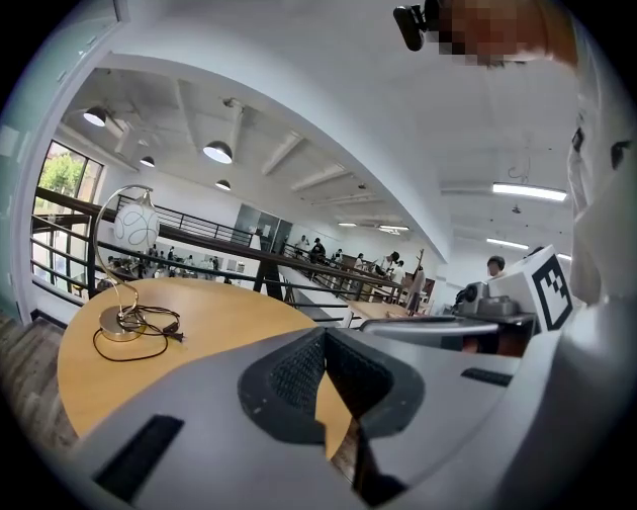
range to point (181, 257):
4.10 m
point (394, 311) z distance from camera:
1.48 m
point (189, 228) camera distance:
4.64 m
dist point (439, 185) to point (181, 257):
7.76 m
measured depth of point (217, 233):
5.34 m
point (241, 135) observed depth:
3.40 m
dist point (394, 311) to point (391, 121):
2.54 m
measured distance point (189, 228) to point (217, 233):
1.09 m
